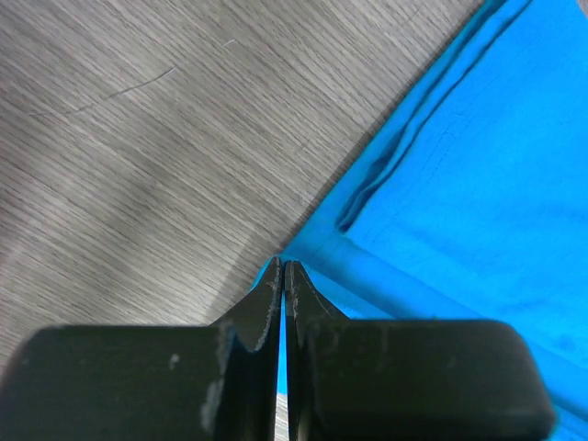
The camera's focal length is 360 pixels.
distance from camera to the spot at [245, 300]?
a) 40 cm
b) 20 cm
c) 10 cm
c
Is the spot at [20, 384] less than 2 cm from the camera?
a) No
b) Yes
a
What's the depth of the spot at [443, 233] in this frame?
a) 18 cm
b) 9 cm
a
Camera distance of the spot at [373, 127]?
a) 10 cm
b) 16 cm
b
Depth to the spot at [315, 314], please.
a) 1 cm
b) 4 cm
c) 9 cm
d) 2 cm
c
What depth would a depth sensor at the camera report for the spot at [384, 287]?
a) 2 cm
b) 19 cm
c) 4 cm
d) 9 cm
b
